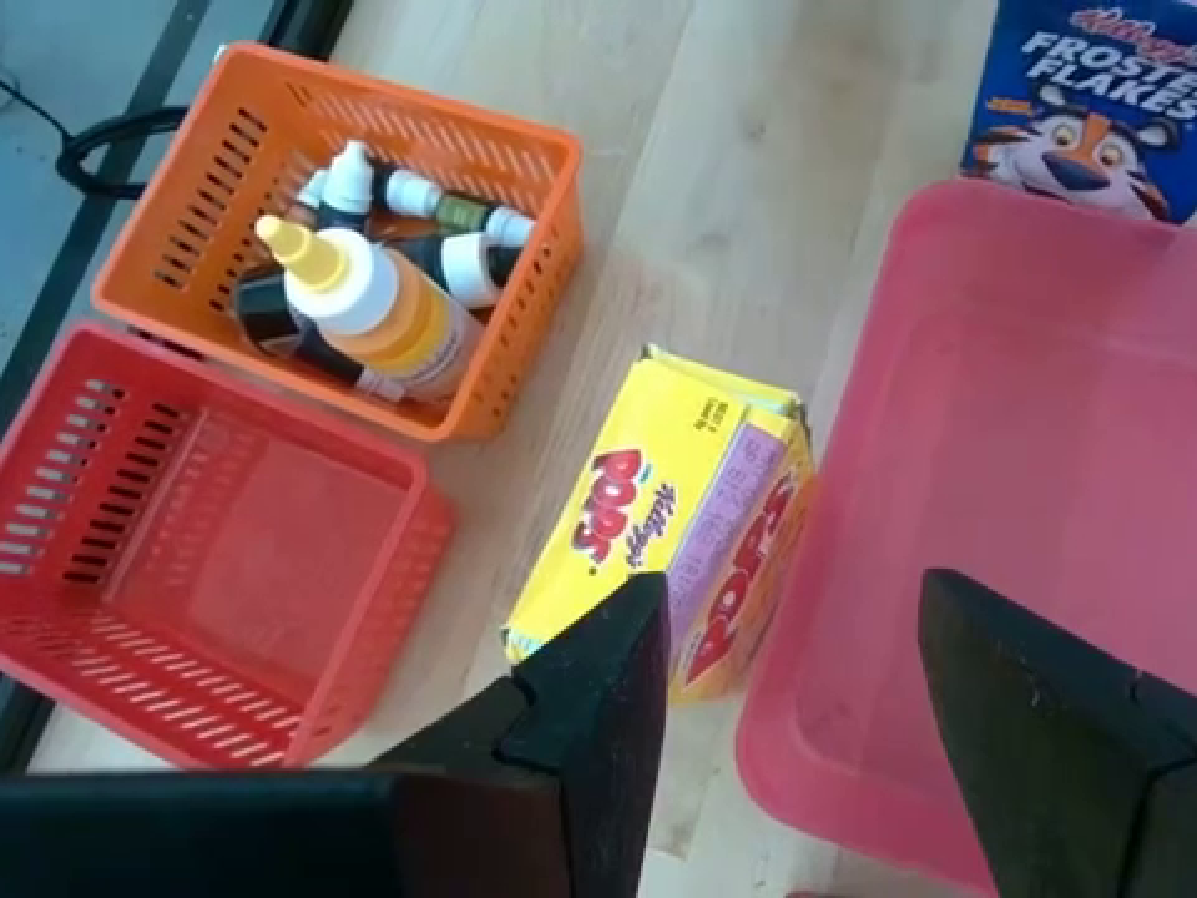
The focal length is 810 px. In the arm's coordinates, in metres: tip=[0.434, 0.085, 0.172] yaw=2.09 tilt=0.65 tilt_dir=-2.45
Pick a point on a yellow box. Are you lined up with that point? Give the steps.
Yellow box: at (689, 500)
Where the gripper would land if lowered straight down: (810, 656)
Error right in the picture ≈ -0.021 m
Error up in the picture ≈ 0.025 m
Picture right, in the arm's axes = (cos(yaw), sin(yaw)) = (cos(2.09), sin(2.09)) = (-0.496, 0.868)
Picture up, in the arm's axes = (-sin(yaw), cos(yaw)) = (-0.868, -0.496)
Move = error right × picture right + error up × picture up = -0.021 × (-0.496, 0.868) + 0.025 × (-0.868, -0.496) = (-0.011, -0.031) m
Goal = tip + move = (0.434, 0.085) + (-0.011, -0.031) = (0.423, 0.054) m
Length of the move = √((-0.011)² + (-0.031)²) = 0.033 m
Lined up (within 0.02 m)? 0.033 ≥ 0.02, so no
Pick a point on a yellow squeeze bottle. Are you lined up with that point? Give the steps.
Yellow squeeze bottle: at (385, 313)
Where the gripper would land if lowered straight down: (810, 656)
Error right in the picture ≈ -0.116 m
Error up in the picture ≈ 0.092 m
Picture right, in the arm's axes = (cos(yaw), sin(yaw)) = (cos(2.09), sin(2.09)) = (-0.496, 0.868)
Picture up, in the arm's axes = (-sin(yaw), cos(yaw)) = (-0.868, -0.496)
Move = error right × picture right + error up × picture up = -0.116 × (-0.496, 0.868) + 0.092 × (-0.868, -0.496) = (-0.022, -0.146) m
Goal = tip + move = (0.434, 0.085) + (-0.022, -0.146) = (0.412, -0.061) m
Length of the move = √((-0.022)² + (-0.146)²) = 0.148 m
Lined up (within 0.02 m)? 0.148 ≥ 0.02, so no
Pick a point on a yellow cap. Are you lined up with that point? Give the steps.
Yellow cap: at (305, 253)
Where the gripper would land if lowered straight down: (810, 656)
Error right in the picture ≈ -0.125 m
Error up in the picture ≈ 0.096 m
Picture right, in the arm's axes = (cos(yaw), sin(yaw)) = (cos(2.09), sin(2.09)) = (-0.496, 0.868)
Picture up, in the arm's axes = (-sin(yaw), cos(yaw)) = (-0.868, -0.496)
Move = error right × picture right + error up × picture up = -0.125 × (-0.496, 0.868) + 0.096 × (-0.868, -0.496) = (-0.021, -0.156) m
Goal = tip + move = (0.434, 0.085) + (-0.021, -0.156) = (0.413, -0.071) m
Length of the move = √((-0.021)² + (-0.156)²) = 0.157 m
Lined up (within 0.02 m)? 0.157 ≥ 0.02, so no
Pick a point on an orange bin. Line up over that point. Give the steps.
Orange bin: at (285, 108)
Where the gripper would land if lowered straight down: (810, 656)
Error right in the picture ≈ -0.197 m
Error up in the picture ≈ 0.207 m
Picture right, in the arm's axes = (cos(yaw), sin(yaw)) = (cos(2.09), sin(2.09)) = (-0.496, 0.868)
Picture up, in the arm's axes = (-sin(yaw), cos(yaw)) = (-0.868, -0.496)
Move = error right × picture right + error up × picture up = -0.197 × (-0.496, 0.868) + 0.207 × (-0.868, -0.496) = (-0.082, -0.274) m
Goal = tip + move = (0.434, 0.085) + (-0.082, -0.274) = (0.352, -0.189) m
Length of the move = √((-0.082)² + (-0.274)²) = 0.286 m
Lined up before moving (within 0.02 m)? 0.286 ≥ 0.02, so no
